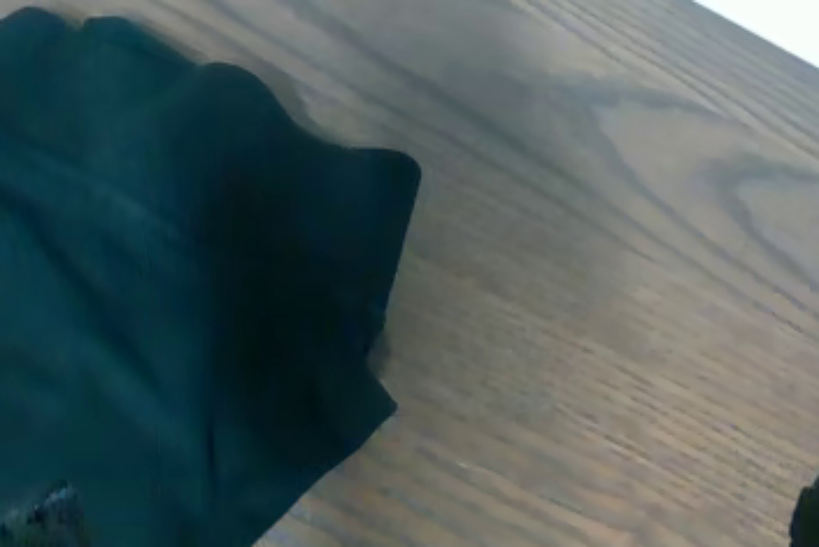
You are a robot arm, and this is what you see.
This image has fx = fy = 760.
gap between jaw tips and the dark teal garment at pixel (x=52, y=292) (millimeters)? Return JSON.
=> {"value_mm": 191}
